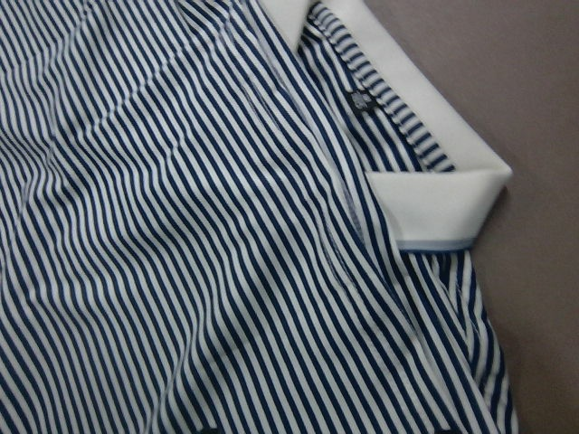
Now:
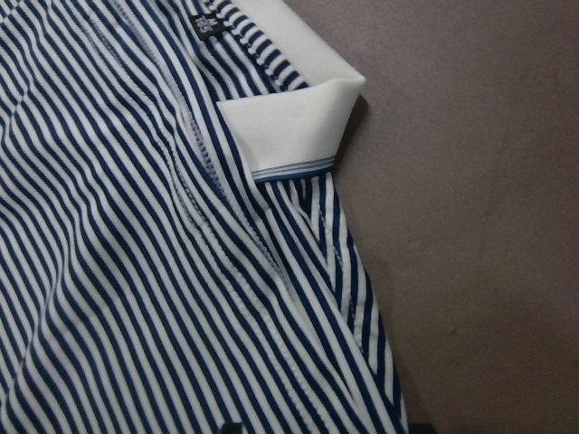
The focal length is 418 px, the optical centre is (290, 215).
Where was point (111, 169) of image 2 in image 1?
[264, 221]
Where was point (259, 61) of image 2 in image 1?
[408, 140]
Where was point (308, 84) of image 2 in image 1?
[455, 168]
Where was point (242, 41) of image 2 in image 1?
[394, 120]
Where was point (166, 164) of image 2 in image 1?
[314, 222]
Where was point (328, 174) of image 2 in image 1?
[467, 251]
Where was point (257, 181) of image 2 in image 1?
[402, 250]
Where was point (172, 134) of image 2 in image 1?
[325, 198]
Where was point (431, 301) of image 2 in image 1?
[559, 381]
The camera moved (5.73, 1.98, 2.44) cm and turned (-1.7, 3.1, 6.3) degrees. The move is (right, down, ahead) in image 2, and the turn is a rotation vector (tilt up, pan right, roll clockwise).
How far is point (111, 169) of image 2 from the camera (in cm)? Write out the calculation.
In image 1: (264, 221)
Lens distortion: small
Without the rotation = (264, 221) rotated by (1.7, -3.1, -6.3) degrees = (241, 213)
Parallax in x = 241 - 111 = 130 px
Pixels from centre = 241 - 290 = -49 px
Depth = (focal length * move right - pixels from centre * move ahead) / parallax = (418 * 5.73 - (-49) * 2.44) / 130 = (2395.14 - (-119.56)) / 130 = 2514.7 / 130 = 19.3 cm
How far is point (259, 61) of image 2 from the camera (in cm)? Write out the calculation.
In image 1: (408, 140)
Lens distortion: small
Without the rotation = (408, 140) rotated by (1.7, -3.1, -6.3) degrees = (375, 117)
Parallax in x = 375 - 259 = 116 px
Pixels from centre = 375 - 290 = 85 px
Depth = (focal length * move right - pixels from centre * move ahead) / parallax = (418 * 5.73 - 85 * 2.44) / 116 = (2395.14 - 207.4) / 116 = 2187.74 / 116 = 18.9 cm
